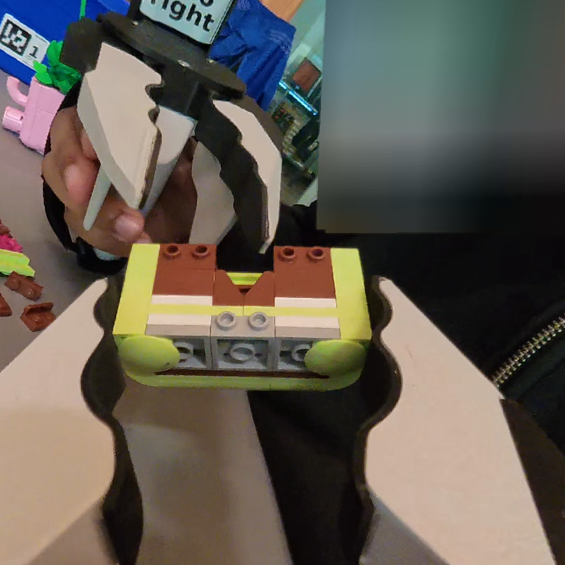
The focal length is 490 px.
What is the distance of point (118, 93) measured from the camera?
6.60 inches

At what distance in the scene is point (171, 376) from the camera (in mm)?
132

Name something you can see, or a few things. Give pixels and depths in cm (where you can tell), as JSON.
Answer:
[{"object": "small brick assembly", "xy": [241, 314], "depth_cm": 12.3}, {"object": "pink potted brick flower", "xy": [45, 97]}]

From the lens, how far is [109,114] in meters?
0.156

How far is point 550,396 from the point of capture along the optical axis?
0.678ft

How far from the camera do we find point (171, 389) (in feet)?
0.840

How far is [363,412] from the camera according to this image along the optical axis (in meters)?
0.269

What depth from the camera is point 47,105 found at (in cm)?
35.0

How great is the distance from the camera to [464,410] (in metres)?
0.088
